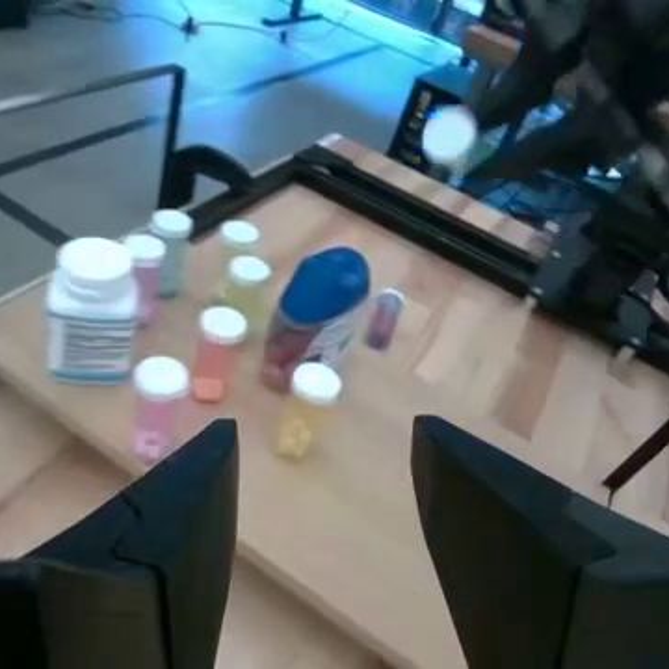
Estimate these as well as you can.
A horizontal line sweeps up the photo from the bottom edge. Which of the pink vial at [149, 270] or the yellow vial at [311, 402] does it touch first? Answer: The yellow vial.
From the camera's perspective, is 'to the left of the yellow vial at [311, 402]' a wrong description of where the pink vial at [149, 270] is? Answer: No.
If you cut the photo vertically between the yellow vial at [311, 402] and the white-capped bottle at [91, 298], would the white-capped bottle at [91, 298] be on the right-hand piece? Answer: No.
